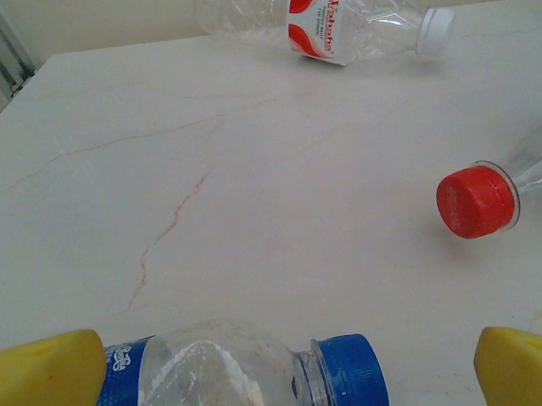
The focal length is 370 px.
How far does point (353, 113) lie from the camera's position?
10.51 inches

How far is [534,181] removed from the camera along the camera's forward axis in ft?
0.510

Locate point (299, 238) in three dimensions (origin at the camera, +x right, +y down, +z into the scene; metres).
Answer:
(0.015, 0.019, 0.198)

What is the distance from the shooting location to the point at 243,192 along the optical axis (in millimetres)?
227

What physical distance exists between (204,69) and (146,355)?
0.951ft

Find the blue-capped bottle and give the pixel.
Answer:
[234, 380]

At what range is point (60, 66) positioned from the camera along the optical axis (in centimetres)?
39.3

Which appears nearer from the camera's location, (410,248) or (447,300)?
(447,300)

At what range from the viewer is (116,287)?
193mm

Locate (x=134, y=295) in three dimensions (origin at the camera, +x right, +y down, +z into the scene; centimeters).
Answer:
(-6.9, 4.7, 18.8)

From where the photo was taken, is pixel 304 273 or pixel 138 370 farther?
pixel 304 273

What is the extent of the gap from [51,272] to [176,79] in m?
0.201

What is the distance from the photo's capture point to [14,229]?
0.234 metres

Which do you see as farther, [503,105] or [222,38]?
[222,38]

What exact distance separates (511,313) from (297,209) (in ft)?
0.372

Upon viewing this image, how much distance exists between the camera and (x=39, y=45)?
43.2 centimetres

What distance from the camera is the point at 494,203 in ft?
0.476

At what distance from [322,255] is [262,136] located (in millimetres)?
109
